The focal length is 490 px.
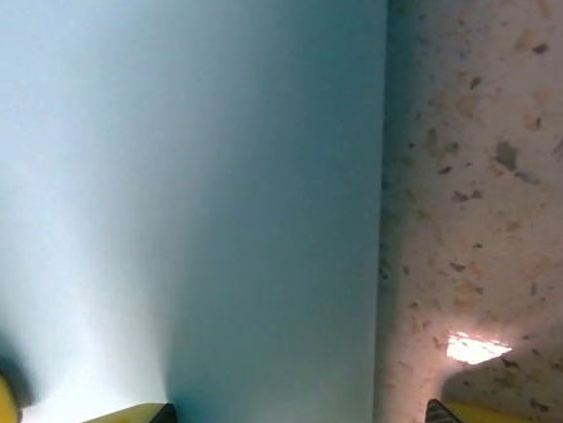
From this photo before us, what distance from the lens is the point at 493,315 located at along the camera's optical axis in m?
0.079

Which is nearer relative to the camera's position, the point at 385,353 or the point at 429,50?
the point at 429,50

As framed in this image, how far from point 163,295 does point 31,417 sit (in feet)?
0.187

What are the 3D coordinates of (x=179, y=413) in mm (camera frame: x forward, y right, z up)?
(95, -20, -40)

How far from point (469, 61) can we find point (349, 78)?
1.8 cm

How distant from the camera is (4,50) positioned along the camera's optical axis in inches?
3.23

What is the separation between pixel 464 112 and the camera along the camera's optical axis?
7.4cm

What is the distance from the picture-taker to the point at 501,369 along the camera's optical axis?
8.0 centimetres

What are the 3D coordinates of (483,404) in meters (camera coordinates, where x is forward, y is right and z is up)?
(0.085, 0.036, -0.035)

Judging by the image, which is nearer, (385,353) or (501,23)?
(501,23)

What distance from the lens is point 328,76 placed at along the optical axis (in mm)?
76

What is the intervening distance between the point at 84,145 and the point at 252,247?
0.032m

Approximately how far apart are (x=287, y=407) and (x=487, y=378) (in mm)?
37

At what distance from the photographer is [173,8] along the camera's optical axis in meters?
0.072

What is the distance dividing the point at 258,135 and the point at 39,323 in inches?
2.52

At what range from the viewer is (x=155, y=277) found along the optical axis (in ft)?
0.284

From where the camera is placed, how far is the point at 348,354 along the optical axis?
93 mm

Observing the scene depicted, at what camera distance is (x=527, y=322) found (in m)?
0.075

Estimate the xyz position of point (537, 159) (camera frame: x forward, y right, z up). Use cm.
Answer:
(6.8, 3.6, 0.7)

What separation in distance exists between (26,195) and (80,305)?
23 mm

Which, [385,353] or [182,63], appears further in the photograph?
[385,353]
